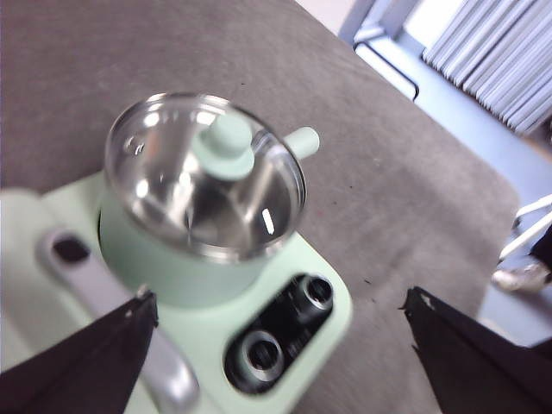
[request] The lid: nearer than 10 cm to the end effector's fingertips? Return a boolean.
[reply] false
